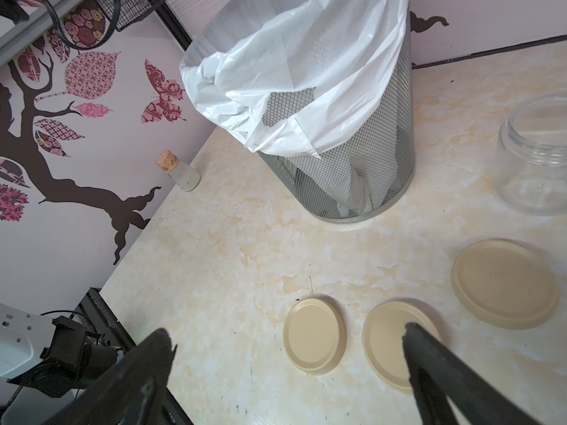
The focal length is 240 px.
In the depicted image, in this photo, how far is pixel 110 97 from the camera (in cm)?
66.4

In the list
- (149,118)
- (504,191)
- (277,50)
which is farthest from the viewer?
(149,118)

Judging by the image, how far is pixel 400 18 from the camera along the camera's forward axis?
17.6 cm

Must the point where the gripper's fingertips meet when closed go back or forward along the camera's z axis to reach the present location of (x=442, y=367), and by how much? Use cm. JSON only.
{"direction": "back", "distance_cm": 2.3}

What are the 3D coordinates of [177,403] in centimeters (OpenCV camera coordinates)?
(-16.3, 27.5, 38.1)

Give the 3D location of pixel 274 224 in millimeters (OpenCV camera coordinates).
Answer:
(-17, 21, 471)

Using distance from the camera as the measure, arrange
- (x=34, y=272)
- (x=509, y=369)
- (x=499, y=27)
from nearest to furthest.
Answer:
1. (x=509, y=369)
2. (x=499, y=27)
3. (x=34, y=272)

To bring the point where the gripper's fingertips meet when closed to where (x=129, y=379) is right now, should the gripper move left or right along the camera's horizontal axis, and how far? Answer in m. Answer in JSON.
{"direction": "left", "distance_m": 0.049}

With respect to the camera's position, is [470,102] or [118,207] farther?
[118,207]

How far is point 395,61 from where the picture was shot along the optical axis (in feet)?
0.624

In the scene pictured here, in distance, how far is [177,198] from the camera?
723mm

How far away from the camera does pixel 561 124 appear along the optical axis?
0.232 m

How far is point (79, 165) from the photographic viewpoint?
641 millimetres

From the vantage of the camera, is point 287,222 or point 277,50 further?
point 287,222

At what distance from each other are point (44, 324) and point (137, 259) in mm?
276

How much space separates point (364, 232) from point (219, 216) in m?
0.344

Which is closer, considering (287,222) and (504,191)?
(504,191)

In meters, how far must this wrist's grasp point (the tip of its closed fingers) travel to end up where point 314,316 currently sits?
0.252

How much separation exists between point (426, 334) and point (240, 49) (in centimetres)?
19.1

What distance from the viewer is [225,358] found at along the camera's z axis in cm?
38.0

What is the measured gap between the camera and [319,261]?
383 millimetres

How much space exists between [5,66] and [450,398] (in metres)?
0.867

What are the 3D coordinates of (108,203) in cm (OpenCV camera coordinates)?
(-50.7, -2.5, 70.3)

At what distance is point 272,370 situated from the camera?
1.104 ft

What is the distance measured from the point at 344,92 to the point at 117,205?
0.760 meters

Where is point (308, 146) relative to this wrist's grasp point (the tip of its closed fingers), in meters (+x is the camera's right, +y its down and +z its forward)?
(0.021, -0.106, 0.127)

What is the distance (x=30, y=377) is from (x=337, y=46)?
563 mm
